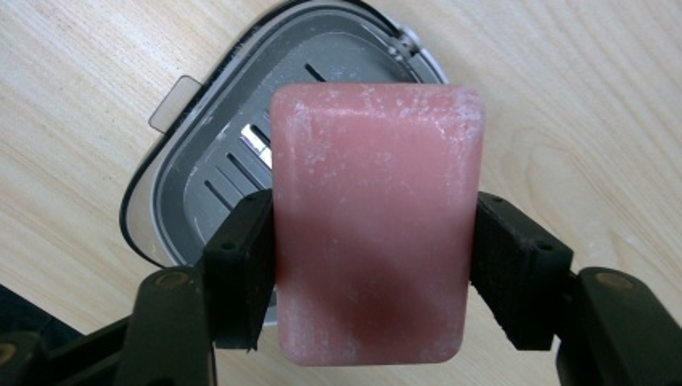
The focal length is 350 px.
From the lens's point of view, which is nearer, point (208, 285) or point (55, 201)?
point (208, 285)

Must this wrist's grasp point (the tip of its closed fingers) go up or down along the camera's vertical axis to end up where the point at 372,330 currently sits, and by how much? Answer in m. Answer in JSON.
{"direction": "down", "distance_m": 0.025}

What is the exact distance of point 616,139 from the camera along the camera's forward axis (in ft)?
0.569

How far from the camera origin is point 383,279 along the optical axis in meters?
0.076

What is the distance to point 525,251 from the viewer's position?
67mm

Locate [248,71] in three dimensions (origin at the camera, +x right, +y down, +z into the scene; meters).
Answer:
(-0.034, -0.045, 0.130)

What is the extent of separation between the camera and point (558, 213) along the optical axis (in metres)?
0.187

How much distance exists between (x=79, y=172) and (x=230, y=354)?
0.444ft

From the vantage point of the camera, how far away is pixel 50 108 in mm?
167

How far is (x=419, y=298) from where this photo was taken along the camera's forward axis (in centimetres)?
7.8

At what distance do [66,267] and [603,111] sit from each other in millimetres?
296

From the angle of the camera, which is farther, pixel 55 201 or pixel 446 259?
pixel 55 201

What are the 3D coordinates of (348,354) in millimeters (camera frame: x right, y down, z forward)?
(2, 37, 81)

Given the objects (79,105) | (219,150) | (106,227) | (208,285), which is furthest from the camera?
(106,227)

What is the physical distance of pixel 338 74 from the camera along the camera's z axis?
0.137 m

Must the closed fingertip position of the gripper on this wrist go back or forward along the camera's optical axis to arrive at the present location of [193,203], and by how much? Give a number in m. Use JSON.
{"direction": "forward", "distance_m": 0.037}

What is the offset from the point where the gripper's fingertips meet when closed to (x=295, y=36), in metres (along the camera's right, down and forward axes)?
(-0.026, -0.065, 0.018)

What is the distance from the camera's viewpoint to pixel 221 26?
6.15 inches

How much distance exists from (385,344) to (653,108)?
0.602 ft

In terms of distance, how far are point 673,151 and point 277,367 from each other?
0.825ft

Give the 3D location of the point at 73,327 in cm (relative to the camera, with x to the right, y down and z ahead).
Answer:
(-16.2, 8.2, 21.0)

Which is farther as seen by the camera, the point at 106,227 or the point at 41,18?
the point at 106,227

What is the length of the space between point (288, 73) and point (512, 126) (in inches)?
4.38

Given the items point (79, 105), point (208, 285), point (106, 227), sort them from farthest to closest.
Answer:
point (106, 227)
point (79, 105)
point (208, 285)

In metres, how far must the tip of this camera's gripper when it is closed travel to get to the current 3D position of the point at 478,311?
0.136

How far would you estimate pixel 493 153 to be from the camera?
0.176 meters

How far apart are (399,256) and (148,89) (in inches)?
5.92
